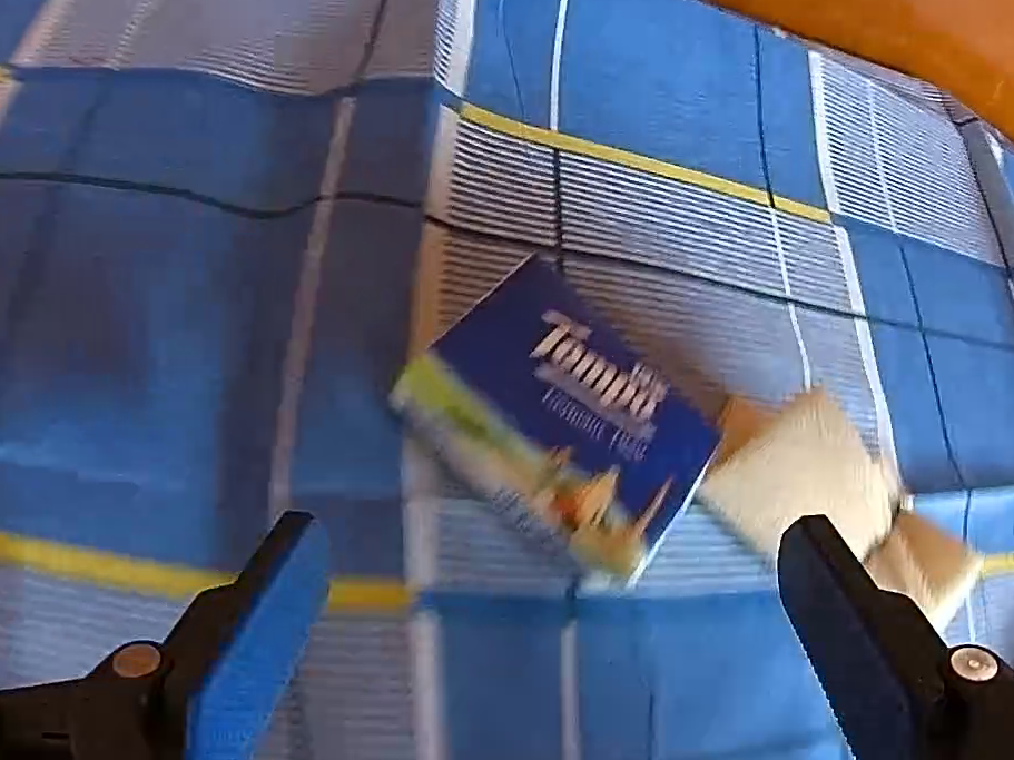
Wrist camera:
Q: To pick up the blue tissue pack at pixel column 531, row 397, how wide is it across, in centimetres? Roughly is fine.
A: 7 centimetres or so.
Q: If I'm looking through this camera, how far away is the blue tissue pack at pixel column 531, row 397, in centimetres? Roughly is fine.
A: 16 centimetres, roughly.
